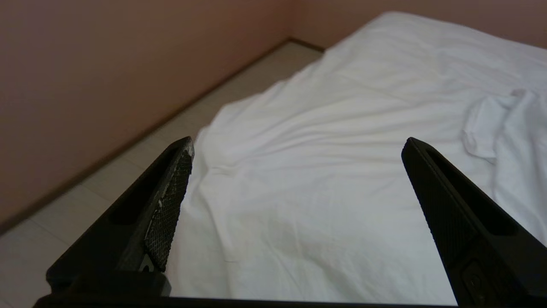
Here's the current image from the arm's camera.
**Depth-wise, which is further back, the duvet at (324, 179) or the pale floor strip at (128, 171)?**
That's the pale floor strip.

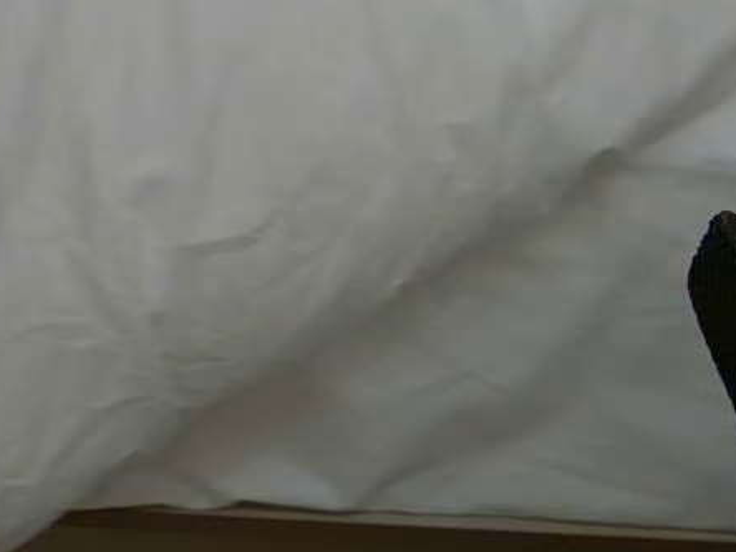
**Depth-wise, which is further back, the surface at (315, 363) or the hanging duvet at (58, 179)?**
That's the surface at (315, 363).

